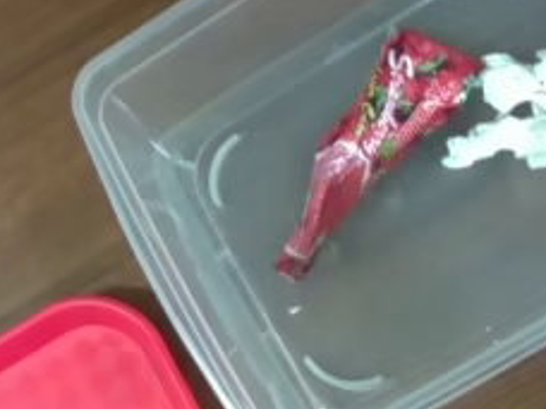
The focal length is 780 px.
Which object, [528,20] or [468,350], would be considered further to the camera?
[528,20]

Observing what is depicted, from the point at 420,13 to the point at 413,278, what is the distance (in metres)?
0.14

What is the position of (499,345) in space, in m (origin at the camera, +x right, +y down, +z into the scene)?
(0.103, 0.065, 0.350)

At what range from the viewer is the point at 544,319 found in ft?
1.13

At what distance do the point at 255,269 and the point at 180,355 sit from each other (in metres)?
0.06

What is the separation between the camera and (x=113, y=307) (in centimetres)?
39.0

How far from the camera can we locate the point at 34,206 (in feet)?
1.41

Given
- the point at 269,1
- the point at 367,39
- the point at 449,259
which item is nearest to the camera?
the point at 269,1

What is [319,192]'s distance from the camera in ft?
1.24

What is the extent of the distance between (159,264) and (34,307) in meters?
0.15

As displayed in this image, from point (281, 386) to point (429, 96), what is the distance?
0.15 m

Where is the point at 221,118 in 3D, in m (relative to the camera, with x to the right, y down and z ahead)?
(-0.026, -0.044, 0.408)

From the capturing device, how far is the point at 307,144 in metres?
0.40

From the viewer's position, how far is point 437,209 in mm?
379

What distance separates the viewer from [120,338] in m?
0.40

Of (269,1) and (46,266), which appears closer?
(269,1)

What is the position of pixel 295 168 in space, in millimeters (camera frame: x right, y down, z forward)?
(12, -18, 399)

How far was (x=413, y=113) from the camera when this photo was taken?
0.37 meters

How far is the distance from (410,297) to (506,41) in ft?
0.45

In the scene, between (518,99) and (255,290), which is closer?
(518,99)

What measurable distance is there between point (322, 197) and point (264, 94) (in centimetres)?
6.9

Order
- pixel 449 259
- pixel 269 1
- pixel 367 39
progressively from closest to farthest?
pixel 269 1 → pixel 449 259 → pixel 367 39

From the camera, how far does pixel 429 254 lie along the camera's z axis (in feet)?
1.23
